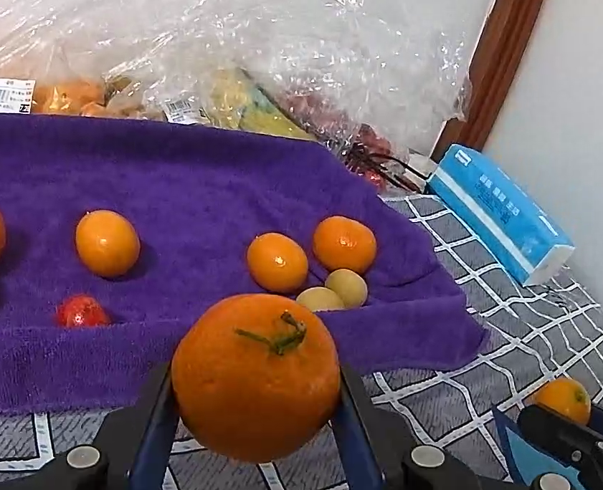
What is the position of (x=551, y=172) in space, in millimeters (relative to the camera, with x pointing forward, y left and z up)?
(586, -381, 111)

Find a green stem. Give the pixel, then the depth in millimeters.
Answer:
[282,344], 97 millimeters

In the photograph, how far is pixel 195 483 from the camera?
0.14 metres

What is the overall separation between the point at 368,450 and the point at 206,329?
4.6cm

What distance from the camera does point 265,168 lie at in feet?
1.20

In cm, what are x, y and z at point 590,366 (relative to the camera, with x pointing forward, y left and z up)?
(30.6, -24.9, -9.8)

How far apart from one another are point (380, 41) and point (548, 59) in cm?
38.5

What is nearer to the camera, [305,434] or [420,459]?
[420,459]

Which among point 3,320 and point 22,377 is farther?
point 3,320

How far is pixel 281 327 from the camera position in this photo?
0.330ft

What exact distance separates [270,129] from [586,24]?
20.64 inches

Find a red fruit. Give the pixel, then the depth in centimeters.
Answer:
(80, 312), 16.1 centimeters

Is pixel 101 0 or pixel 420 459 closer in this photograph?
pixel 420 459

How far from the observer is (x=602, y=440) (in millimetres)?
143

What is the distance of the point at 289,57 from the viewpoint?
392 millimetres

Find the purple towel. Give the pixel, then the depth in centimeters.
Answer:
(147, 180), 30.4 centimeters

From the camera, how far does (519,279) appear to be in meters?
0.38

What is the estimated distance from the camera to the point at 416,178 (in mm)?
513

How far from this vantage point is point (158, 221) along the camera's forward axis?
0.879ft

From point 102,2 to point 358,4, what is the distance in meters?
0.23
